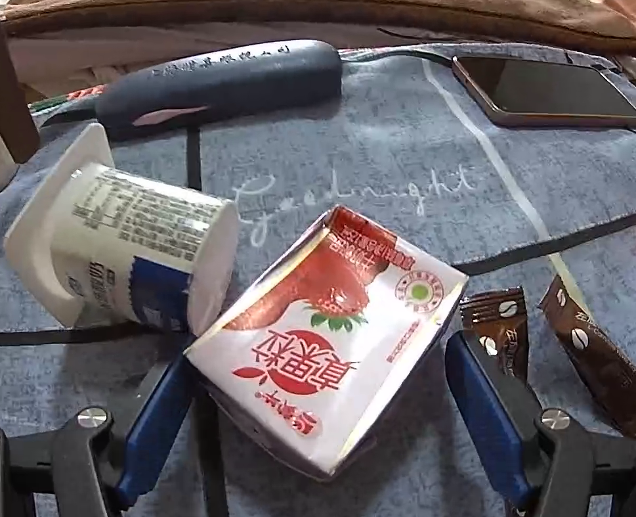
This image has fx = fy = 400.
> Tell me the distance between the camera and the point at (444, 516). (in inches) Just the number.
4.1
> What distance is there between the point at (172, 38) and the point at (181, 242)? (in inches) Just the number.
17.9
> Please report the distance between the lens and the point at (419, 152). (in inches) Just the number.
7.8
